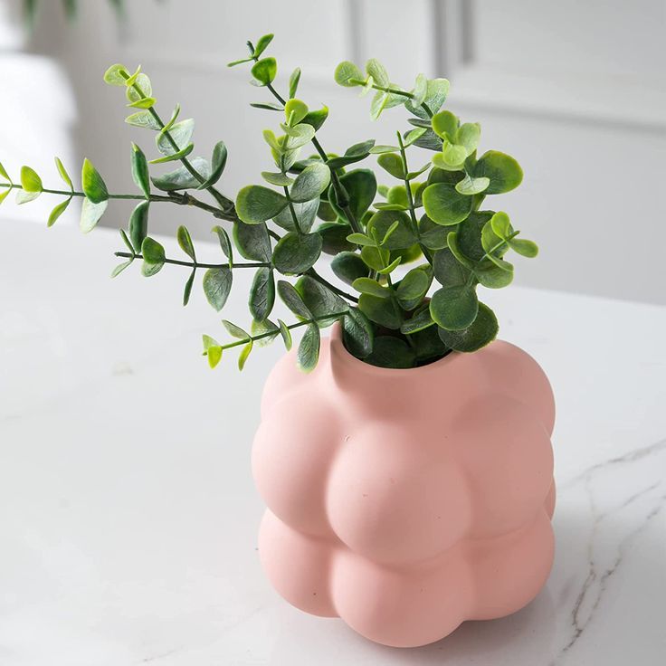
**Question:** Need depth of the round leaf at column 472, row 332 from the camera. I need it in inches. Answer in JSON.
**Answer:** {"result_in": 29.4}

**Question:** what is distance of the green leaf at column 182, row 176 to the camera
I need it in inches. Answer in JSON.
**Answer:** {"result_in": 29.2}

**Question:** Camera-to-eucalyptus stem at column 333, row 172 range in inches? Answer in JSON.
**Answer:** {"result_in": 29.7}

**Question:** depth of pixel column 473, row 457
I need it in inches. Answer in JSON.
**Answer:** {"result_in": 29.4}

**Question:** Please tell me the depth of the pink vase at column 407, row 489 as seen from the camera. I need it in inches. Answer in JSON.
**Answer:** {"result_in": 28.8}

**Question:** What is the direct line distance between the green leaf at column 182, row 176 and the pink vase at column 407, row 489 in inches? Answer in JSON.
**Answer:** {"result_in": 7.0}

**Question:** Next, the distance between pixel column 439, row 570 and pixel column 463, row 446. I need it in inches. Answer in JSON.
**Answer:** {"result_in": 2.5}

